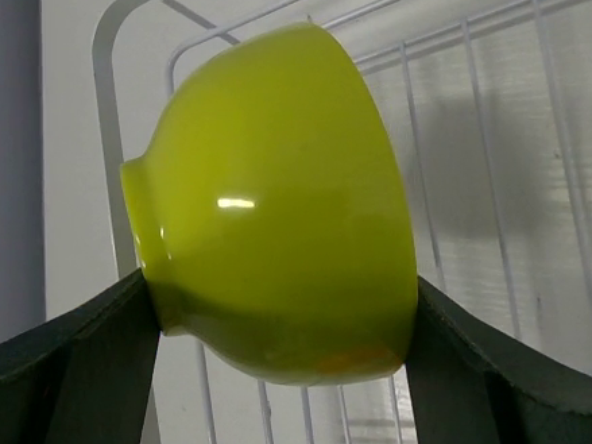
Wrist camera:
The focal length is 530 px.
Between the lime-green glossy plastic bowl at pixel 275,204 and the spot at 37,300, how far is it? Report lengths in millimeters. Digits only.
431
Which is at a greater distance from the camera, the spot at 355,433 or the spot at 424,371?
spot at 355,433
Estimate the camera's range to the spot at 78,269. Report lengths in millimeters. Digits only.
409
between the spot at 73,288 and the lime-green glossy plastic bowl at pixel 275,204 which is further from camera
spot at 73,288
Length of the straight line joining the spot at 355,433 and the spot at 424,371? Report lengths in millimeters. Digits only.
184
What is the direct line distance between the spot at 73,288 and the spot at 545,309? Report lengths in millimeters. Digits only.
337
How far off is the spot at 545,309 from whoever took this picture? Report lengths in millimeters. Digits only.
232
